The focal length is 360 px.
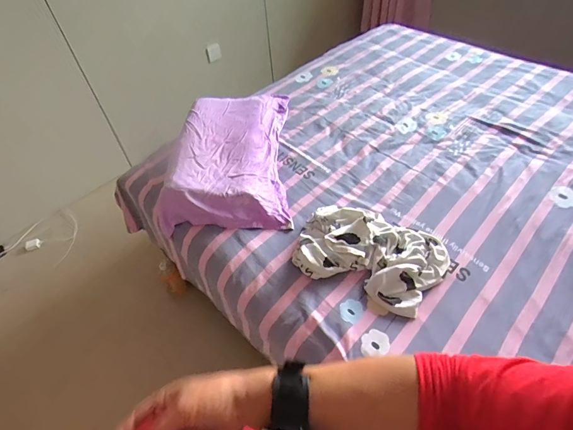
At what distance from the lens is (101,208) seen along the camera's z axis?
6.217ft

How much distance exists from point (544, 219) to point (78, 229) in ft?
6.56

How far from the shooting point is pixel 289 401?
0.35 meters

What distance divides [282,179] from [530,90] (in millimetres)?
1075

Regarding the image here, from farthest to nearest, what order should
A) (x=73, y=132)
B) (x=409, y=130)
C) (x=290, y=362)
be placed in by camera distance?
(x=73, y=132) → (x=409, y=130) → (x=290, y=362)

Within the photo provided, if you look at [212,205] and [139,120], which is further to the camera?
[139,120]

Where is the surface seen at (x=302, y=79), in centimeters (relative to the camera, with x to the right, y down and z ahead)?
(6.9, -59.6, 158.3)

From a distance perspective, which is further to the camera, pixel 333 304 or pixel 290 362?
pixel 333 304

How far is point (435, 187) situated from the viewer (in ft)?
3.84

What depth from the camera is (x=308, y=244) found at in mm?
987

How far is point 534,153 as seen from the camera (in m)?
1.23

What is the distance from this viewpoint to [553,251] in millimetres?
1027

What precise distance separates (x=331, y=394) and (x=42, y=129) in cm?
189.0

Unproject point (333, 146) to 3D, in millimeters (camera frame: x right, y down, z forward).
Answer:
(173, -254, 1335)

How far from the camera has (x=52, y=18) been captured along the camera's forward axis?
142.7 cm

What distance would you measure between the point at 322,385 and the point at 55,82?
1814 mm

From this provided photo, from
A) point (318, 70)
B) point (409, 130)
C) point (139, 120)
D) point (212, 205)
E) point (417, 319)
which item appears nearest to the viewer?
point (417, 319)

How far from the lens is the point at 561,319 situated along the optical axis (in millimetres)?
874

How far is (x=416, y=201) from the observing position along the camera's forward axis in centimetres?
113.9

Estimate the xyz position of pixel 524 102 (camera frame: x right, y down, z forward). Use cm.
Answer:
(92.5, -43.8, 140.0)

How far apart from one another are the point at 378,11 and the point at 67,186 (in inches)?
78.50

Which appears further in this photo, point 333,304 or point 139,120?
point 139,120

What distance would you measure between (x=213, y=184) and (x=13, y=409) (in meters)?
1.64
